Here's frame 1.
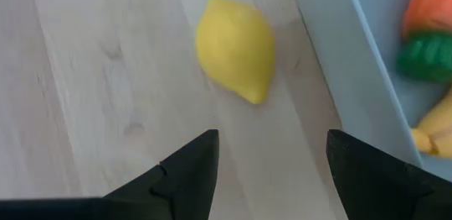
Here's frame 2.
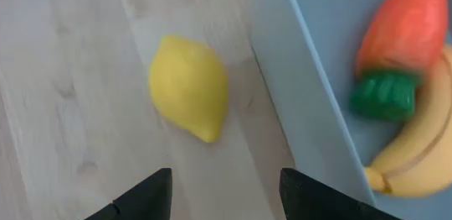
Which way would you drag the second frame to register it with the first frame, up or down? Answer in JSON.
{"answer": "up"}
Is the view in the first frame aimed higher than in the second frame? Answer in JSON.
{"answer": "no"}
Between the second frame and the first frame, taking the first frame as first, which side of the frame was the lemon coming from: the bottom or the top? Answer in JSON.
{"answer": "the top"}
